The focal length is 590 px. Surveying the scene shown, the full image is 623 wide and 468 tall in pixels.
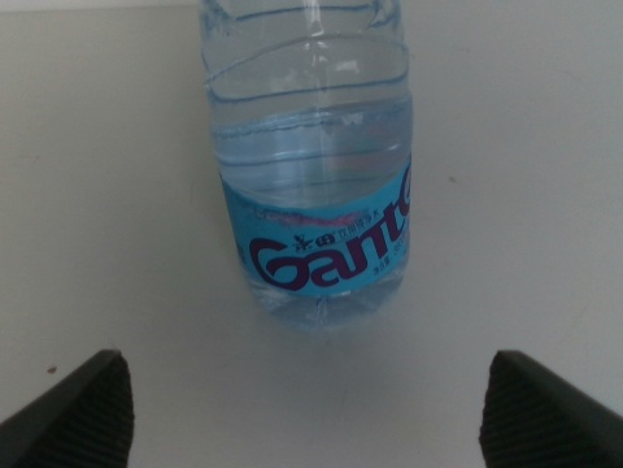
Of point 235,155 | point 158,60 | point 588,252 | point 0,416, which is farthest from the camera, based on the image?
point 158,60

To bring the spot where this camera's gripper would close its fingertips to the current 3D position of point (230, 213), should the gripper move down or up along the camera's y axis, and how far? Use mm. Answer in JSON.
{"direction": "up", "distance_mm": 39}

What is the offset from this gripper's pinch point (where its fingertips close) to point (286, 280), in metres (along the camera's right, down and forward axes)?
(-0.007, -0.017, 0.074)

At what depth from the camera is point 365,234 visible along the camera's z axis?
18.4 cm

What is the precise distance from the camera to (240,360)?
212mm

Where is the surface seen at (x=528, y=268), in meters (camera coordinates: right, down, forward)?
(0.084, 0.013, 0.236)

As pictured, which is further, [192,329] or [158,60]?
[158,60]

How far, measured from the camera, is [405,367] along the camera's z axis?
0.674 ft

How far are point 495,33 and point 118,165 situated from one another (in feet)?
0.850

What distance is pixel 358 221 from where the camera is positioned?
18.0cm

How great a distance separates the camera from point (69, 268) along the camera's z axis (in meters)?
0.258

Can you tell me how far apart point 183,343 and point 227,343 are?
0.017 meters

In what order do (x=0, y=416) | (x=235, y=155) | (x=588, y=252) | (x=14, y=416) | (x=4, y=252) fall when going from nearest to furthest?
(x=14, y=416) → (x=235, y=155) → (x=0, y=416) → (x=588, y=252) → (x=4, y=252)

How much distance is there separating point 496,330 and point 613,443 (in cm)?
13.3

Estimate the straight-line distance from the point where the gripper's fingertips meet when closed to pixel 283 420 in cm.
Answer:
8.0

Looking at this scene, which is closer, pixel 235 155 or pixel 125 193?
pixel 235 155

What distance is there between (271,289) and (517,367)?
107 mm

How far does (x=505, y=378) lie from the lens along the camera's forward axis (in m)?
0.109

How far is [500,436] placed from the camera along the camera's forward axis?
0.367 ft

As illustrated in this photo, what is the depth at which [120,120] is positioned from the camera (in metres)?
0.358

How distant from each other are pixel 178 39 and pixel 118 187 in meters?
0.191

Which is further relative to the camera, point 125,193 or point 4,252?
point 125,193

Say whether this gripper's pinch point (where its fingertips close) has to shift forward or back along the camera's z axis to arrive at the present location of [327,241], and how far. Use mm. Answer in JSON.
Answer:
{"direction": "forward", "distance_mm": 62}

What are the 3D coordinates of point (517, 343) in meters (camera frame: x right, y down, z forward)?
(0.071, 0.038, 0.210)

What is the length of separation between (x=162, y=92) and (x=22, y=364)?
0.714 ft

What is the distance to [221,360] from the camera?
213 millimetres

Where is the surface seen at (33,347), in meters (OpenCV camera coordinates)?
(-0.109, 0.045, 0.224)
